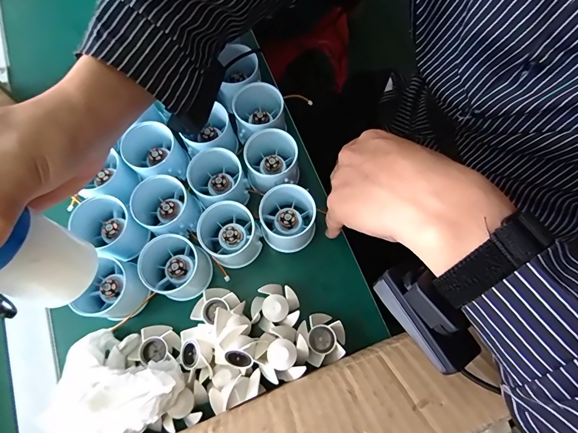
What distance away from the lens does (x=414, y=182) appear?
0.216m

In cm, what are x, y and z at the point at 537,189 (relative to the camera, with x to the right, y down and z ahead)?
(28.4, -3.0, 39.4)

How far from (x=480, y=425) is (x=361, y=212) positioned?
5.61 inches

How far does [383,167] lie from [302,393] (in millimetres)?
172

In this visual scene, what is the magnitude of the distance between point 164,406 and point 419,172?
0.262 meters

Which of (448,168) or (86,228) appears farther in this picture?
(86,228)

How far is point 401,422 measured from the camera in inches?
8.19

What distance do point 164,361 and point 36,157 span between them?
0.192 m

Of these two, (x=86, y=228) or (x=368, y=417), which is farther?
(x=86, y=228)

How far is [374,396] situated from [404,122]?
0.421 meters

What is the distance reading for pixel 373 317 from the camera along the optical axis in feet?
1.080

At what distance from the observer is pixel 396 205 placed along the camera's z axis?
0.714ft

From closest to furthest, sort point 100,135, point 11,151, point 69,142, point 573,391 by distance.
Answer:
point 573,391 < point 11,151 < point 69,142 < point 100,135

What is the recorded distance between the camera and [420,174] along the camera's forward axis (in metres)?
0.218

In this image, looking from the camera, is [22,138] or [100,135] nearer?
[22,138]

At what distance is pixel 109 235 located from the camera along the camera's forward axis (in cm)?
32.6

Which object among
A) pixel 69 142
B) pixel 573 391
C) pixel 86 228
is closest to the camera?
pixel 573 391

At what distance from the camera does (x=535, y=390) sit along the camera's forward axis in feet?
0.572

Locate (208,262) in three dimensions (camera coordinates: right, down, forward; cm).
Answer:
(-8.0, 4.6, 34.3)

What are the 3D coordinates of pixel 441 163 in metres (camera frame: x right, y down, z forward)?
(0.097, -0.034, 0.218)

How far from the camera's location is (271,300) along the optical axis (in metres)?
0.317

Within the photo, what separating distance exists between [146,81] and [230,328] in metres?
0.203

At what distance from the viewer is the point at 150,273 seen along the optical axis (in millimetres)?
331
